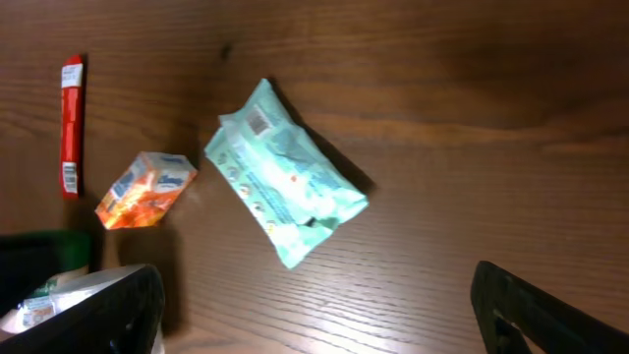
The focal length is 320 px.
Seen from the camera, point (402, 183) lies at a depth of 9.4 in.
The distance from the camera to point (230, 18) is 11.3 in.
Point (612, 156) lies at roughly 7.7 in from the camera.
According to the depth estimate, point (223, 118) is 10.7 in from the camera.
